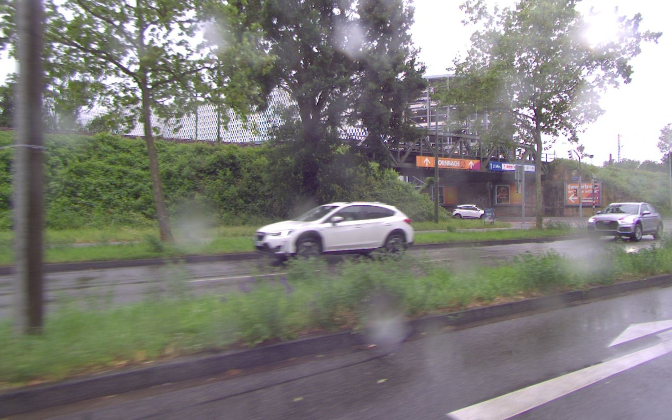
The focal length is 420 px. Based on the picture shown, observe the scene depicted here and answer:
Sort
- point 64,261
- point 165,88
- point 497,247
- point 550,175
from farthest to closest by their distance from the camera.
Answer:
point 550,175
point 165,88
point 64,261
point 497,247

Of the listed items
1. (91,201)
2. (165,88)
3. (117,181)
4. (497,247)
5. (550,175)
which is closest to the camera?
(497,247)

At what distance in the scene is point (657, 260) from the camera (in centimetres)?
808

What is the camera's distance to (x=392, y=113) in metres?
26.3

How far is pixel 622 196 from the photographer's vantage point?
4849 cm

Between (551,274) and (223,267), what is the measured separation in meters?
8.64

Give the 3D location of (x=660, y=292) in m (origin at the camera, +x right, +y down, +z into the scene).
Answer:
(6.22, 1.52, 8.01)

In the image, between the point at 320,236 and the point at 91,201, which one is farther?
the point at 91,201

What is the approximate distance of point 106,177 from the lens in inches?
975

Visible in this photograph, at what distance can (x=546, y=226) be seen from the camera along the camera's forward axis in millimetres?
20785

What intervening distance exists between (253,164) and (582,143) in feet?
68.8

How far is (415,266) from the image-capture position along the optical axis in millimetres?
6769

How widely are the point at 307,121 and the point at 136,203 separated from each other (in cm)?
1092

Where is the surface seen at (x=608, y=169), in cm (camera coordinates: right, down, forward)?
(3491, -504, 5319)

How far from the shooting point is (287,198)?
27975mm

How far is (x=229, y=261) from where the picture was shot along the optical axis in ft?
39.1

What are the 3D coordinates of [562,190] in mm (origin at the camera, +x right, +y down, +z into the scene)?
(27694, -2346, 50912)

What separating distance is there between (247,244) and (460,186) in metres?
48.2

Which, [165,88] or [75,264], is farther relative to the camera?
[165,88]

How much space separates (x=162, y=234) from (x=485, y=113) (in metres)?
18.5

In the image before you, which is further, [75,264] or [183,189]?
[183,189]

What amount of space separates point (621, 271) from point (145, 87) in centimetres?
1270

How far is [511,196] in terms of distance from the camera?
176 feet
